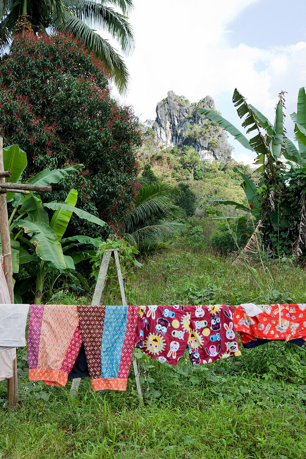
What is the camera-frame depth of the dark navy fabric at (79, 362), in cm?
297.5
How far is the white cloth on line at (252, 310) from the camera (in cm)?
318.2
